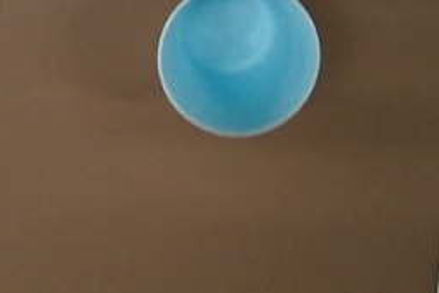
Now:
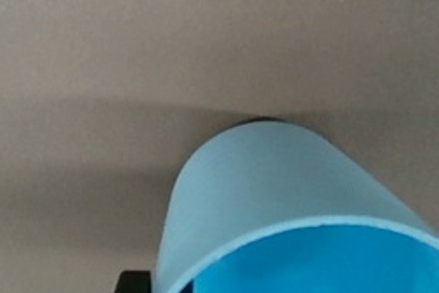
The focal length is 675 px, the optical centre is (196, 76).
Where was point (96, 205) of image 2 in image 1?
[136, 38]
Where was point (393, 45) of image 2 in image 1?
out of view
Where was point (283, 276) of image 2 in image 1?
[236, 77]
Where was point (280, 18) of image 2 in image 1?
out of view
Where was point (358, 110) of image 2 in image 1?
out of view
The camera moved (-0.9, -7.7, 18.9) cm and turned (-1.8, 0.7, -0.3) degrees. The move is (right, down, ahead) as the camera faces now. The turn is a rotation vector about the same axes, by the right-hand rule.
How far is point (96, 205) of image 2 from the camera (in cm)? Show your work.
Match in image 1: (136, 38)
Lens distortion: small
Corrected for the turn = (136, 38) rotated by (1.8, -0.7, 0.3) degrees = (128, 16)
Disparity in y = 16 - 205 = -189 px
Pixels from centre = 16 - 76 = -60 px
Depth = (focal length * move down - pixels from centre * move ahead) / disparity = (675 * (-7.7) - (-60) * 18.9) / (-189) = (-5197.5 - (-1134)) / (-189) = -4063.5 / (-189) = 21.5 cm
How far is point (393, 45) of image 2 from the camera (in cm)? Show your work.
Match in image 1: out of view, so can't triangulate
Depth: about 20.0 cm
